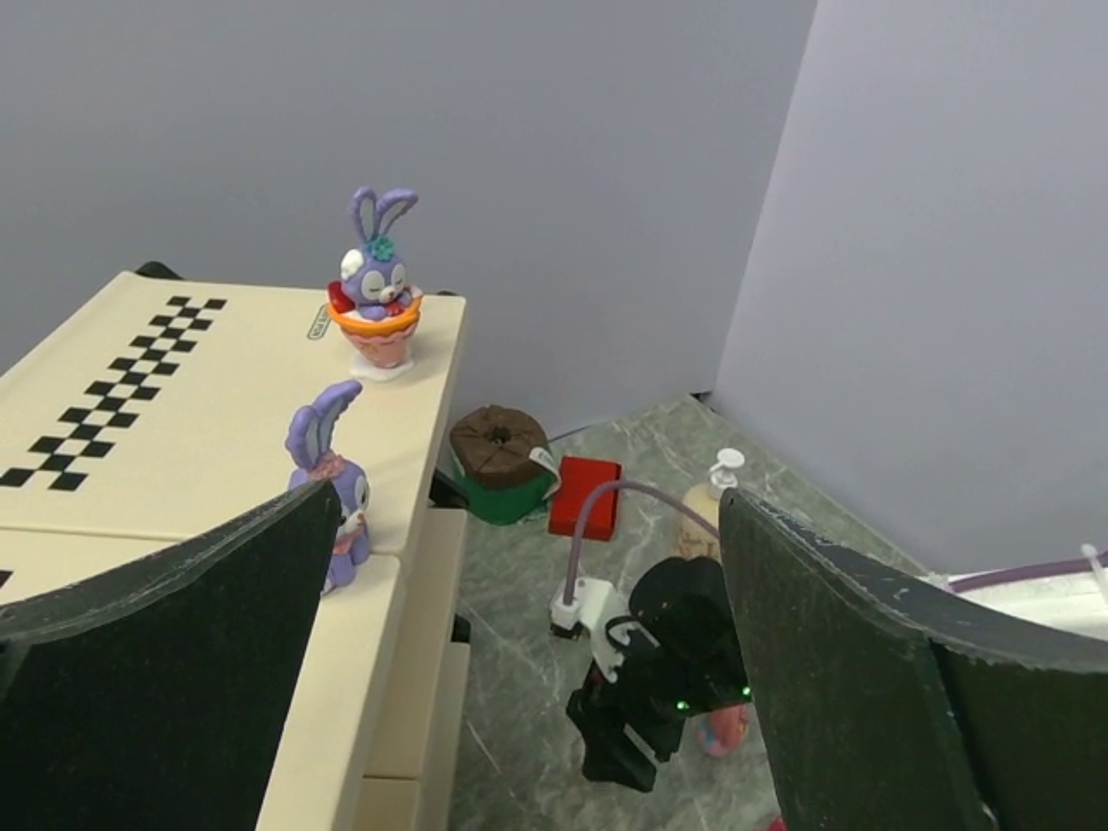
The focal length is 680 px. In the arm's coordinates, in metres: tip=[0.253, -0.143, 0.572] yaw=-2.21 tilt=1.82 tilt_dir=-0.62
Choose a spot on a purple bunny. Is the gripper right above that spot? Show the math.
Purple bunny: pixel (374, 276)
Going straight down, the gripper lands at: (507, 779)
Gap right in the image ≈ -0.086 m
Gap up in the image ≈ 0.218 m
Image right, in the arm's axes = (cos(yaw), sin(yaw)) = (cos(-2.21), sin(-2.21)) = (-0.597, -0.803)
Image up, in the arm's axes = (-sin(yaw), cos(yaw)) = (0.803, -0.597)
Move = gap right * image right + gap up * image up = -0.086 * (-0.597, -0.803) + 0.218 * (0.803, -0.597) = (0.226, -0.061) m
Goal = tip + move = (0.253, -0.143) + (0.226, -0.061) = (0.479, -0.204) m
Distance to move = sqrt(0.226^2 + (-0.061)^2) = 0.234 m
Lined up (within 0.02 m)? 0.234 >= 0.02, so no
